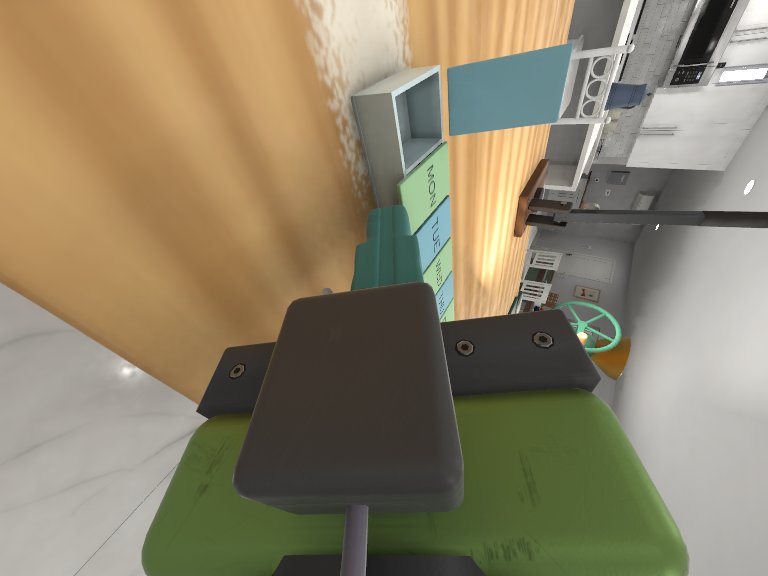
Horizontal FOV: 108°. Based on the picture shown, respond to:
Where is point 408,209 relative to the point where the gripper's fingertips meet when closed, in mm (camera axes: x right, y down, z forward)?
(11, -14, 12)

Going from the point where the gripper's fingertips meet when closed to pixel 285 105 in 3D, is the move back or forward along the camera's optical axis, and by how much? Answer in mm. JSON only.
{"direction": "back", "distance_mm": 37}

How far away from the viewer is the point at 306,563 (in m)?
0.044

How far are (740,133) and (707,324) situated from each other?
247.7 cm

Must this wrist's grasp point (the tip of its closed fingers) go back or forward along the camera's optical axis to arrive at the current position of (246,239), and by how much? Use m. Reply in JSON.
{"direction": "back", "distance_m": 0.035}

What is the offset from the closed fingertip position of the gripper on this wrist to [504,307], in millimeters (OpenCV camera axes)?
(353, 90, 678)

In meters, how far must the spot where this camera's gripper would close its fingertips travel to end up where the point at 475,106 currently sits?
0.092

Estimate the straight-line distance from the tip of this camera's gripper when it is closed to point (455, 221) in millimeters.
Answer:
183

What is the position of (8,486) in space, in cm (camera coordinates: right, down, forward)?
(-96.2, 50.9, 72.0)

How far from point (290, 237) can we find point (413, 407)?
11.9cm

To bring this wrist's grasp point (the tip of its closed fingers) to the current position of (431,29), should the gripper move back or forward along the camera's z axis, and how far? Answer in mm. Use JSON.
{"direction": "forward", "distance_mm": 30}

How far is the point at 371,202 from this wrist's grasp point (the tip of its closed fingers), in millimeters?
38

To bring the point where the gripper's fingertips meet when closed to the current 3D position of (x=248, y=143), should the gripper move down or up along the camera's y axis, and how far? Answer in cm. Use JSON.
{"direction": "up", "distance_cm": 2.4}

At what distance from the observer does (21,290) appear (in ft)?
0.245

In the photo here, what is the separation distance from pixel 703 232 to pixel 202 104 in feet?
18.474

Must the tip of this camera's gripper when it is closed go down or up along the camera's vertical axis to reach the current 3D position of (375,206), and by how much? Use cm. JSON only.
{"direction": "up", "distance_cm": 2.2}

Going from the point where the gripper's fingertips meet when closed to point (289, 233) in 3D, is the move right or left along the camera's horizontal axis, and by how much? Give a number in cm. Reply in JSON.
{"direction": "left", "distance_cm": 5.0}

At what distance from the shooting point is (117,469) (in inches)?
36.04

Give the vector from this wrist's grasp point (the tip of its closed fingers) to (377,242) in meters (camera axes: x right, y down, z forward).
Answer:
(-0.007, 0.013, -0.032)

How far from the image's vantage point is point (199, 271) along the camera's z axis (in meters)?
0.108
